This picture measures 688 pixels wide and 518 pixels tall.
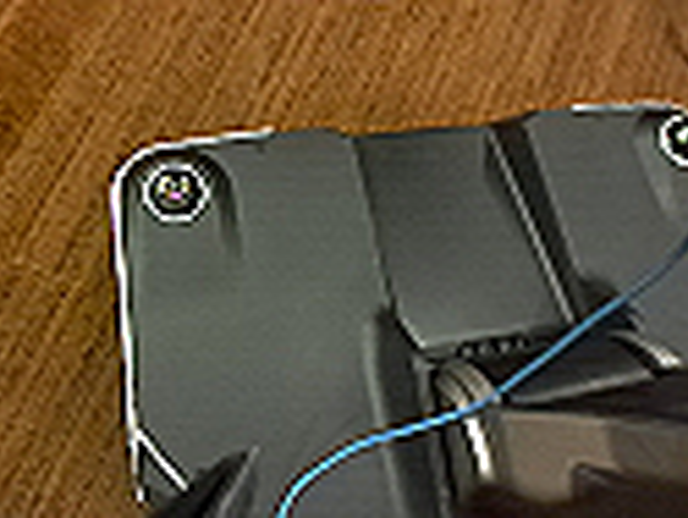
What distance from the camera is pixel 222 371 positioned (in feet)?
1.357

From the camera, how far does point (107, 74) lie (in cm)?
71.0

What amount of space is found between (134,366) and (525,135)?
1.459ft

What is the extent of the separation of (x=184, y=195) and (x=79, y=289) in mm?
321

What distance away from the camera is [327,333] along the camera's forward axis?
434mm

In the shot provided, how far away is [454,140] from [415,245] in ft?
0.420

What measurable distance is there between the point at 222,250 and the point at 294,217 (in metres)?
0.071

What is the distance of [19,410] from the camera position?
2.030ft

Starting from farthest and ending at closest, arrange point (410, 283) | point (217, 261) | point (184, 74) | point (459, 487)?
point (184, 74) → point (410, 283) → point (217, 261) → point (459, 487)

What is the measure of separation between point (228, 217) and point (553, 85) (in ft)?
2.305

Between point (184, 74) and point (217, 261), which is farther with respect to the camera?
point (184, 74)

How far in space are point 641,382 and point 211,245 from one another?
351mm

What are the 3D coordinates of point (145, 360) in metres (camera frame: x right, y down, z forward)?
(-0.164, 0.084, 0.407)

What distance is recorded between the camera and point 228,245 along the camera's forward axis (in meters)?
0.438

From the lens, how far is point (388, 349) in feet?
1.436

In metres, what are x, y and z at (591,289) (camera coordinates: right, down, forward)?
(0.245, 0.030, 0.505)

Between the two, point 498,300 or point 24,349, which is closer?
point 498,300

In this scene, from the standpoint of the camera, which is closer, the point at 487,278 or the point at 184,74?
the point at 487,278

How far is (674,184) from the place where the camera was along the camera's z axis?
1.831 ft

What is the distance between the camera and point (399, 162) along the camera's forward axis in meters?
0.517

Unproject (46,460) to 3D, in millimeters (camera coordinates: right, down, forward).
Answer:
(-382, 259, 627)

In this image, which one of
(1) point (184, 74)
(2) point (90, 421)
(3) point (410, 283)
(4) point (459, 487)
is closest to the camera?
(4) point (459, 487)

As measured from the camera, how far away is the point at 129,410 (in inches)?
15.26
